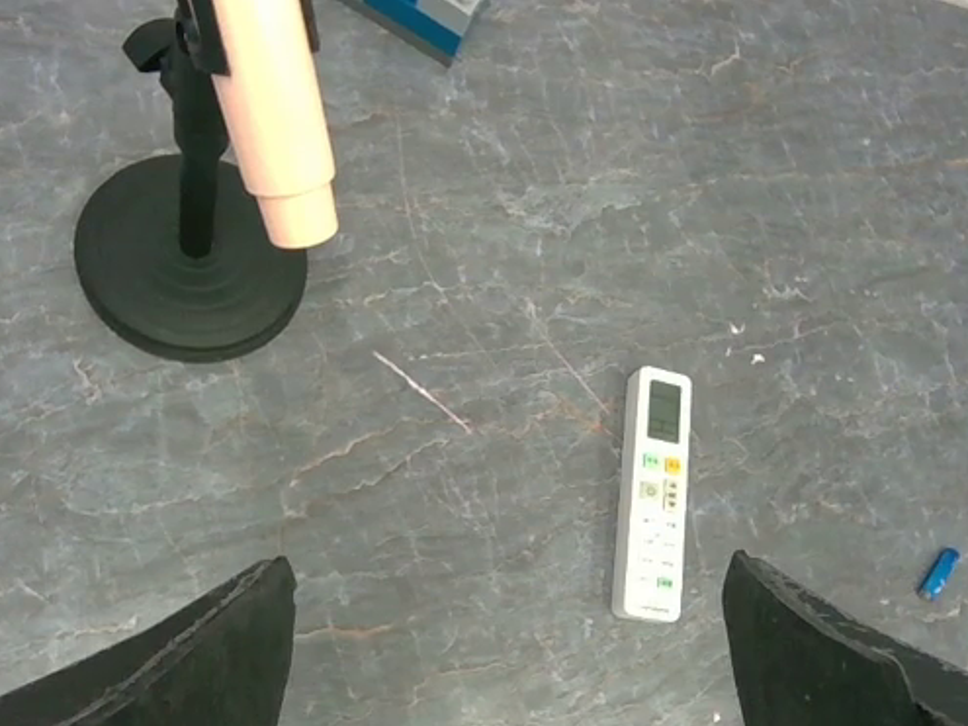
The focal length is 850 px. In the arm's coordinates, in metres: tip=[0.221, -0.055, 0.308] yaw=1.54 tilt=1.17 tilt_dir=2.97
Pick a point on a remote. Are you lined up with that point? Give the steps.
Remote: pixel (661, 390)
Going straight down, the gripper lands at: (323, 655)
Error right in the picture ≈ 0.188 m
Error up in the picture ≈ 0.158 m
Picture right, in the arm's axes = (cos(yaw), sin(yaw)) = (cos(1.54), sin(1.54)) = (0.031, 1.000)
Picture up, in the arm's axes = (-sin(yaw), cos(yaw)) = (-1.000, 0.031)
Move = error right × picture right + error up × picture up = 0.188 × (0.031, 1.000) + 0.158 × (-1.000, 0.031) = (-0.152, 0.193) m
New position = tip + move = (0.221, -0.055) + (-0.152, 0.193) = (0.069, 0.138) m
Distance to move = √((-0.152)² + 0.193²) = 0.246 m
Lined up (within 0.02 m)? 0.246 ≥ 0.02, so no
